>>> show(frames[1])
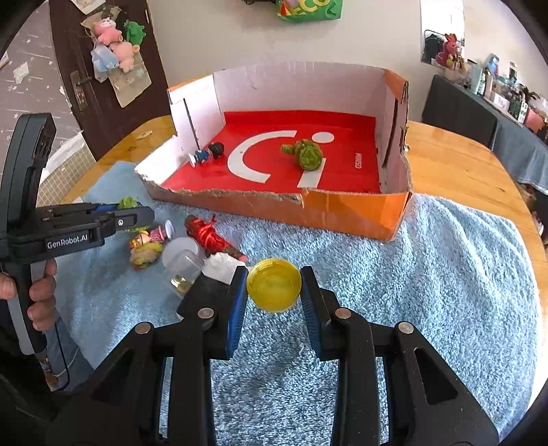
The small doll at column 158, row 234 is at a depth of 19 cm.
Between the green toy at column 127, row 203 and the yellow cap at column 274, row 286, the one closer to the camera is the yellow cap.
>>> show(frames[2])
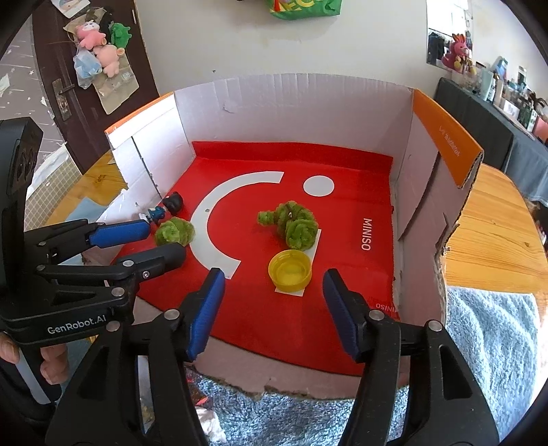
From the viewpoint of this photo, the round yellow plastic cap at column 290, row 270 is 15 cm away.
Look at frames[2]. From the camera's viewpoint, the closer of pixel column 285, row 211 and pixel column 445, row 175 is pixel column 445, row 175.
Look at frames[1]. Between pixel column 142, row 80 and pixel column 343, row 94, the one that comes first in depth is pixel column 343, row 94.
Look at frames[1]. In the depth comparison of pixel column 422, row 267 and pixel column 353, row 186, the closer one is pixel column 422, row 267.
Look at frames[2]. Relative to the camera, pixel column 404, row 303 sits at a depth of 12 cm.
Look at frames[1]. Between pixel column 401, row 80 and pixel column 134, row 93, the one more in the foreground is pixel column 401, row 80.
